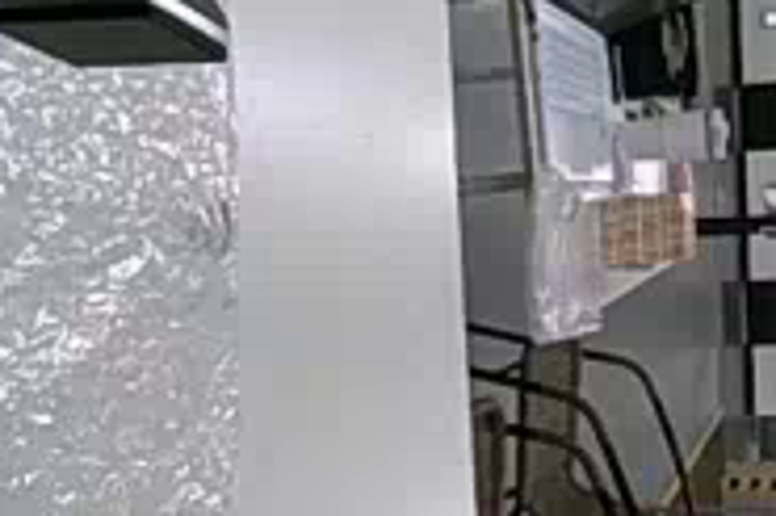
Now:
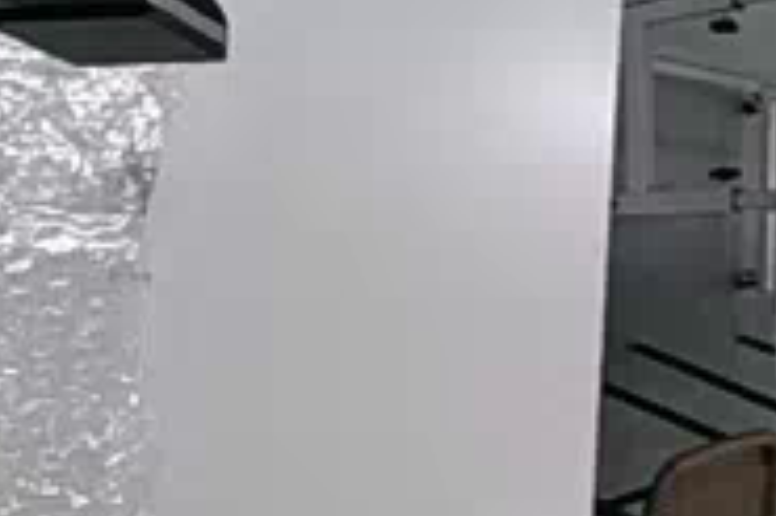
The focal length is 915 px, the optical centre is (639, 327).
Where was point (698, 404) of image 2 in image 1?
hidden
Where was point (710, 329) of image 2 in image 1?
hidden
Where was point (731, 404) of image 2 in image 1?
hidden
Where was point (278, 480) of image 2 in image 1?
[293, 470]
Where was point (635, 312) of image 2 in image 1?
hidden
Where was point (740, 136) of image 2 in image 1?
hidden
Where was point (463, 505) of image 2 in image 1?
[399, 475]
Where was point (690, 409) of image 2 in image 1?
hidden
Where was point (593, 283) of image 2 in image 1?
[455, 273]
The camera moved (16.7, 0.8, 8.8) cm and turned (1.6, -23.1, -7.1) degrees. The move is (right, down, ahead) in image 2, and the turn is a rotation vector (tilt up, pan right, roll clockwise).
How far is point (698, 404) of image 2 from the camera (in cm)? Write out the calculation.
Match in image 1: hidden, so can't triangulate
Estimated depth ≈ 230.1 cm
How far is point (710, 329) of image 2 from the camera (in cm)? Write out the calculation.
Match in image 1: hidden, so can't triangulate
Estimated depth ≈ 228.9 cm
